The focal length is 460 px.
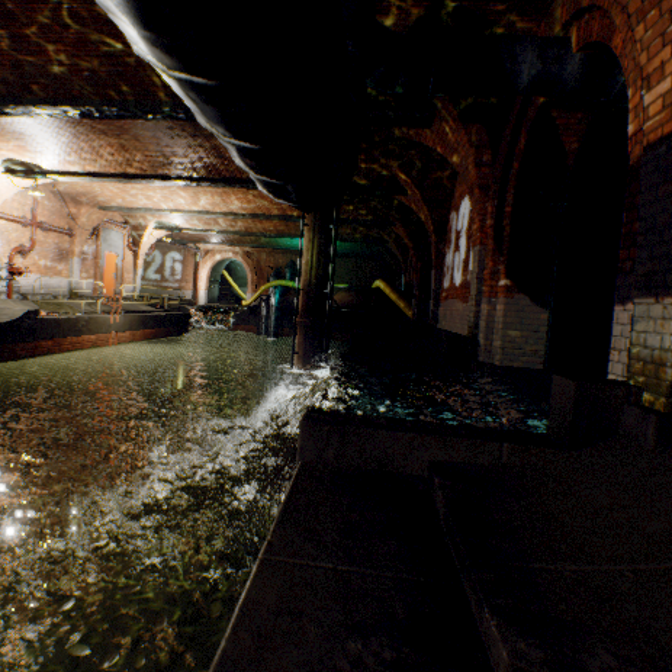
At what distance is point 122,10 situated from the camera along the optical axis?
0.95m

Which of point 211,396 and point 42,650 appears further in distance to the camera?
point 211,396

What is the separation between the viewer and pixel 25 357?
44.1ft

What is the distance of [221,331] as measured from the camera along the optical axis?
31.3 m

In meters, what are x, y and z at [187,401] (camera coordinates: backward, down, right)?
(-25.05, 3.55, -8.21)

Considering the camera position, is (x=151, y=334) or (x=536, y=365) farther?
(x=151, y=334)

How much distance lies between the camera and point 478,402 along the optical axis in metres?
6.48

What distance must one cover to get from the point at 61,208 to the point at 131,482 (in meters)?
11.1

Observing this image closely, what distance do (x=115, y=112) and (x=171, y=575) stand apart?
389 inches

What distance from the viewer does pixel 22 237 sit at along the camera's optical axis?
51.6 feet

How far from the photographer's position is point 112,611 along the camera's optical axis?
8952 mm

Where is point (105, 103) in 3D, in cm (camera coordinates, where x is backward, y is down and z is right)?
(-789, -415, -414)

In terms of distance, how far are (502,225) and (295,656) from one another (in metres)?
6.87

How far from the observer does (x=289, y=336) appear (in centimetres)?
3083

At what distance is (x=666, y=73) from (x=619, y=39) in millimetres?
1550

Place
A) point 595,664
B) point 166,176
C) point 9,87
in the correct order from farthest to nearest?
1. point 166,176
2. point 9,87
3. point 595,664

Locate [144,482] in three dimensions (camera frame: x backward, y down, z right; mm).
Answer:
(-15304, 4893, -6481)

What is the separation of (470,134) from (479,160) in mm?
432

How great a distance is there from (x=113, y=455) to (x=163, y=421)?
4571 millimetres

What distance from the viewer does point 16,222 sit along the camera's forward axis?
15.4 meters

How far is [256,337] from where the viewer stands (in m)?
31.0

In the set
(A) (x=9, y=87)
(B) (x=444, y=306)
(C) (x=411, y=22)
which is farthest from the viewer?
(B) (x=444, y=306)

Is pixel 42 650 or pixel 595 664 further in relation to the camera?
pixel 42 650
